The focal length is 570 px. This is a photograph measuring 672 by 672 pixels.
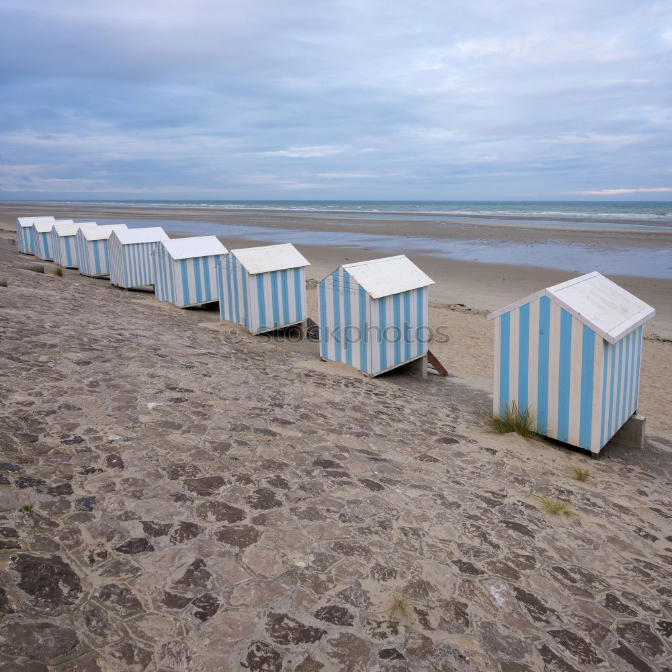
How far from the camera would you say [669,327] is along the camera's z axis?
14.3 meters

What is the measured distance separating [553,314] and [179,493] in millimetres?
4869

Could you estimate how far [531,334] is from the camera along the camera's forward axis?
7363 mm

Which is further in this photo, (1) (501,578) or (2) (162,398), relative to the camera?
(2) (162,398)

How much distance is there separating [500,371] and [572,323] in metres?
1.28

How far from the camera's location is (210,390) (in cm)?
766

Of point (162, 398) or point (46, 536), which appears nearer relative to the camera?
point (46, 536)

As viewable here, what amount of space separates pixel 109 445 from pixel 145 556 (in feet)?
5.98

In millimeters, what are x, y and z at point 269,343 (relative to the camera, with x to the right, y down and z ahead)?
(-1463, 154, 12500)

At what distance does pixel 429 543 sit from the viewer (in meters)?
4.62

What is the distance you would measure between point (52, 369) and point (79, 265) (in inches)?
623

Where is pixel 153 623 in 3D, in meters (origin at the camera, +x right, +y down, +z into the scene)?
(-1.08, 1.70, 3.38)

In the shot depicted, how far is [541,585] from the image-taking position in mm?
4273

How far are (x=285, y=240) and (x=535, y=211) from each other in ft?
173

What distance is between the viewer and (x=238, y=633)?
3404 millimetres

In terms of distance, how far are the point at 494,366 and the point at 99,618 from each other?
589cm

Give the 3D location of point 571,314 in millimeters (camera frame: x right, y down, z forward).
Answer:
(2843, -256, 6898)

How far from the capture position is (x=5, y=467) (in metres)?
4.77

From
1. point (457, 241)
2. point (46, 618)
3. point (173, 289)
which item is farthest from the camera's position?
point (457, 241)

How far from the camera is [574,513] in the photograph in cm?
546

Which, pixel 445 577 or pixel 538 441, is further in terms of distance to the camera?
pixel 538 441

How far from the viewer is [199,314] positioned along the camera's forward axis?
1516 centimetres

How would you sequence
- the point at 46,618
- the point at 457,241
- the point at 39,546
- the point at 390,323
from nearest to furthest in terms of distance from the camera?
the point at 46,618
the point at 39,546
the point at 390,323
the point at 457,241
